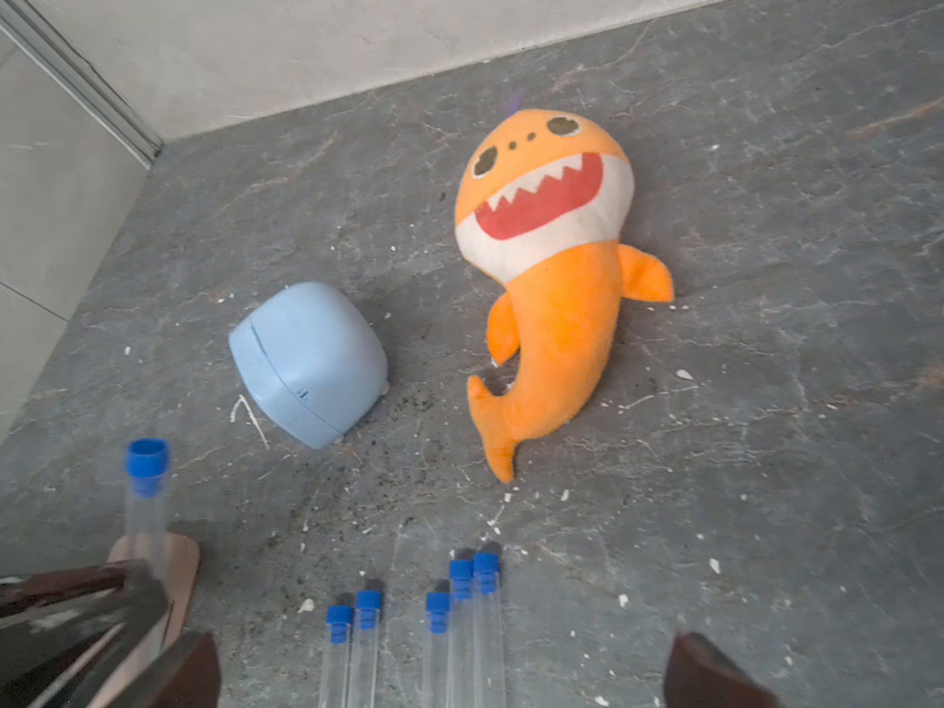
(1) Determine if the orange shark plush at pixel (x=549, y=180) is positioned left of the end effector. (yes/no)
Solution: no
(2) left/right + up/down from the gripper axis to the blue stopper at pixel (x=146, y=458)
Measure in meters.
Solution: 0.124 meters left and 0.041 meters down
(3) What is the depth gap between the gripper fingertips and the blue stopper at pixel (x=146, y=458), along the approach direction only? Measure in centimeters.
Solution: roughly 10.9 centimeters
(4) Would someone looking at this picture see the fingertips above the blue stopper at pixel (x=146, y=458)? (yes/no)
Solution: no
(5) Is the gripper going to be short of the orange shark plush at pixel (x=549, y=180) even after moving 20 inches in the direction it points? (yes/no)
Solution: no
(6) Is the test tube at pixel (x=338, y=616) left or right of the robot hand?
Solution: left
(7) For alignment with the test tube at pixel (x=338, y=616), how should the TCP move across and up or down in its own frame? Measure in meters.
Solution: 0.072 meters left and 0.198 meters down
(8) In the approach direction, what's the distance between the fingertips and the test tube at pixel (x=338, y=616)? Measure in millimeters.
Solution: roughly 165 millimeters
